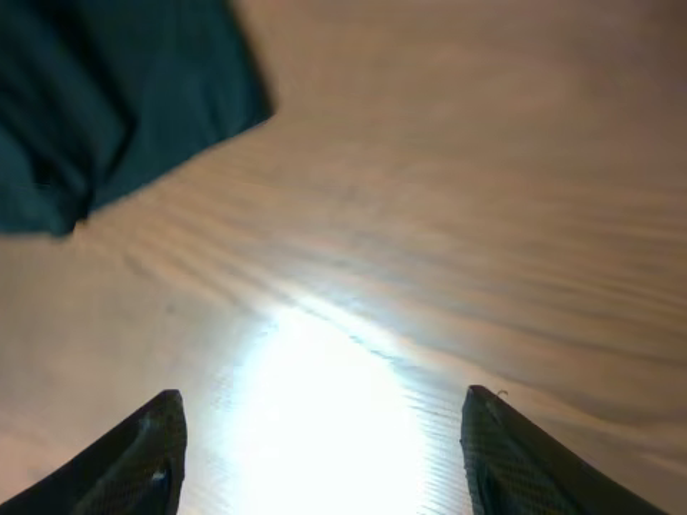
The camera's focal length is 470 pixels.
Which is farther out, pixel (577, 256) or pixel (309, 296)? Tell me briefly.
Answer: Measured from the camera, the farther of pixel (577, 256) and pixel (309, 296) is pixel (309, 296).
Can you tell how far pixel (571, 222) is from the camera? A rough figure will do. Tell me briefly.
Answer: Looking through the camera, pixel (571, 222) is about 0.26 metres away.
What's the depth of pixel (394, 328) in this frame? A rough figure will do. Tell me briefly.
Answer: Measured from the camera, pixel (394, 328) is 0.29 metres away.
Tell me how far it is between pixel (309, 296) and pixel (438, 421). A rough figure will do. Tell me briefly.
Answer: From pixel (309, 296) to pixel (438, 421) it is 0.11 metres.
